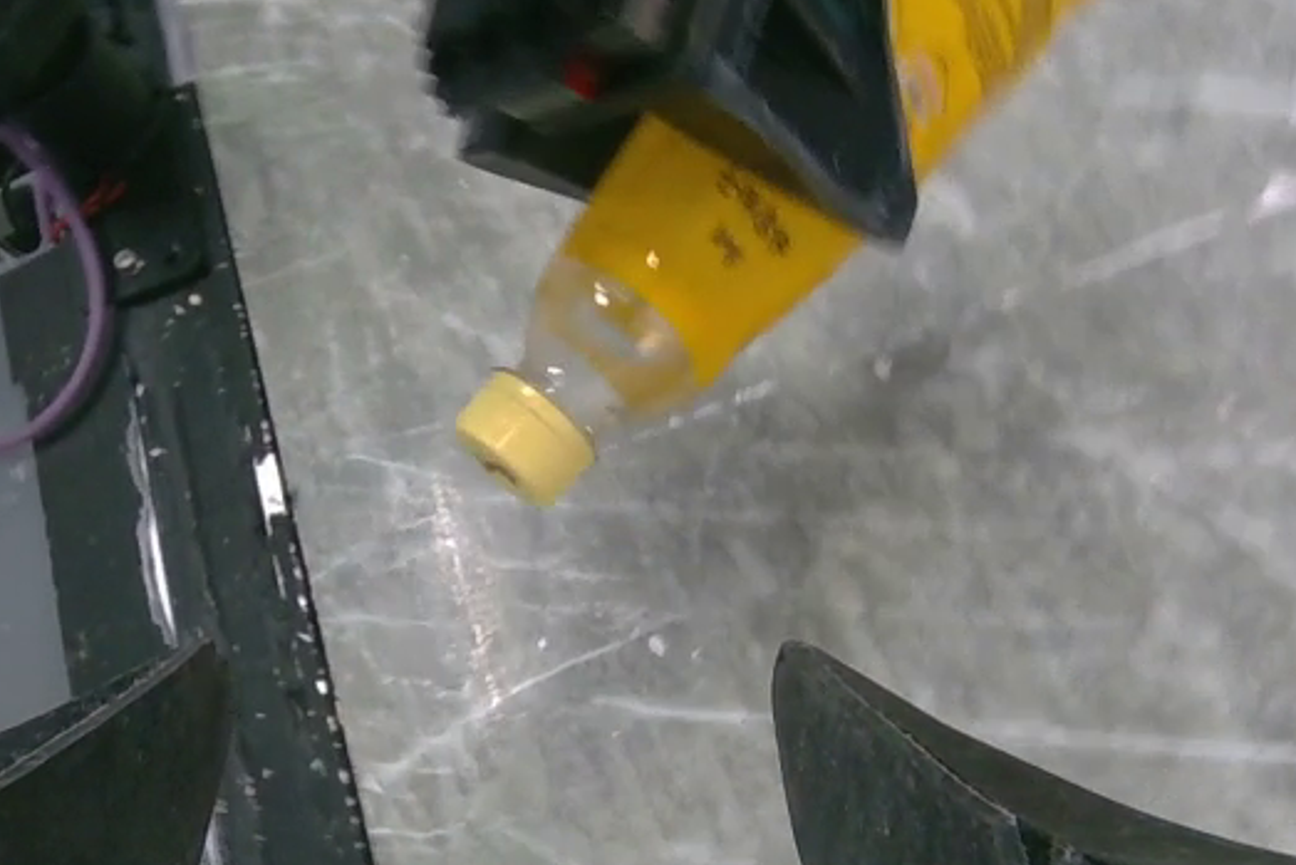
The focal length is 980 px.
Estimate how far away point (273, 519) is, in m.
0.433
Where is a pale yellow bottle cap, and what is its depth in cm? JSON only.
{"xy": [524, 439], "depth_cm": 20.7}
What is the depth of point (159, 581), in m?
0.436
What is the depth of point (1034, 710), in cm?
34.6
